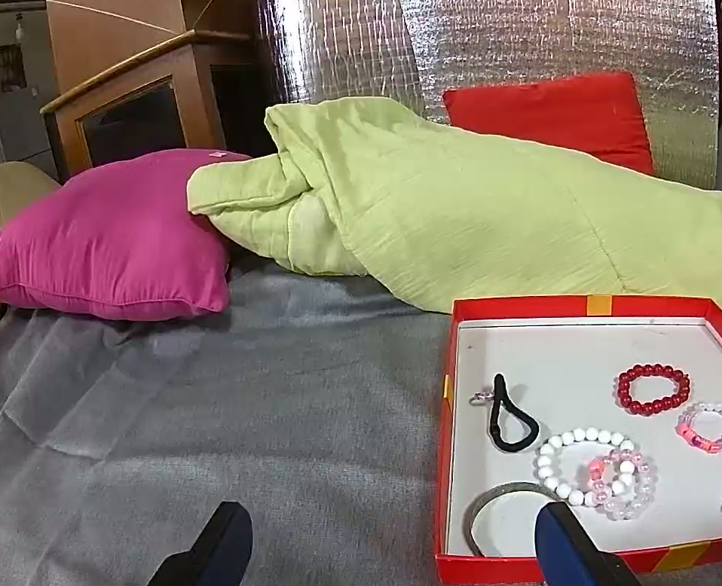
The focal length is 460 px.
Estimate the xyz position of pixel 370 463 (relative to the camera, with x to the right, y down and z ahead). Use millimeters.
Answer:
(6, 117, 302)

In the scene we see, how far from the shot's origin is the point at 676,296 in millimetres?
373

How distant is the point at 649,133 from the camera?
0.825 m

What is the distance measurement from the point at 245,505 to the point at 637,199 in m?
0.456

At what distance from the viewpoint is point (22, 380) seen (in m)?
0.443

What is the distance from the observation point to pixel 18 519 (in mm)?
300

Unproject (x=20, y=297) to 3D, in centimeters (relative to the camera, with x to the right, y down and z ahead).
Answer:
(-45.2, -2.1, 49.7)

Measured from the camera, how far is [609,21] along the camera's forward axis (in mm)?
766

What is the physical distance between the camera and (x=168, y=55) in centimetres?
79.0

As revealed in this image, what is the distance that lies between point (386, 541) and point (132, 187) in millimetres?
555

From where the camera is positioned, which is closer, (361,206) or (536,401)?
(536,401)

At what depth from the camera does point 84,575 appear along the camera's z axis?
24.1cm

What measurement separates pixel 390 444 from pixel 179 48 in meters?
0.855

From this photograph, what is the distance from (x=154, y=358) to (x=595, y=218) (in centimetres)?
51.5

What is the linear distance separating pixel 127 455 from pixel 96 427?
86 millimetres

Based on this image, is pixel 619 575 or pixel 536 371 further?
pixel 536 371

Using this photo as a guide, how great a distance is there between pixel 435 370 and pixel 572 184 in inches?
9.19

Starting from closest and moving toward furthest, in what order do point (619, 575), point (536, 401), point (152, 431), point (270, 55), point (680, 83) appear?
point (619, 575) < point (536, 401) < point (152, 431) < point (680, 83) < point (270, 55)

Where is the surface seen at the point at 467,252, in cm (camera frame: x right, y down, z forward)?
(10.3, -4.1, 44.3)

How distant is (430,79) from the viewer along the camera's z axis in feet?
3.059

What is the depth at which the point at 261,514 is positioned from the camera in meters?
0.274

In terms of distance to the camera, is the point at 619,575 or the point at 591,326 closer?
the point at 619,575

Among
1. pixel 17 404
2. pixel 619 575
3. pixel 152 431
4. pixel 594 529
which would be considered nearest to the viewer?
pixel 619 575
